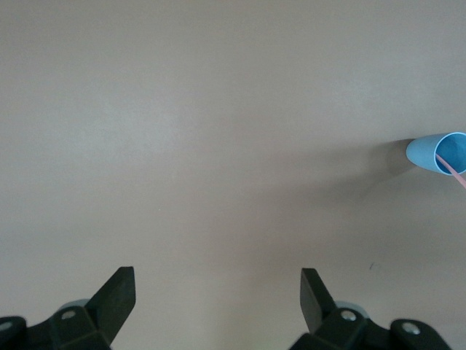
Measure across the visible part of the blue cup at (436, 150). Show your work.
Actual span ≈ 7.3 cm
Edges: (436, 134), (436, 171)
Span in pixels = 171 − 134 = 37 px
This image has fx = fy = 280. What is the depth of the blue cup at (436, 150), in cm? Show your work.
Distance = focal length × actual span / span in pixels = 280 × 7.3 / 37 = 55.2 cm
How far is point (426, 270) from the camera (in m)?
0.649
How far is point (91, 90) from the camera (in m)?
0.581
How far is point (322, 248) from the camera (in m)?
0.637
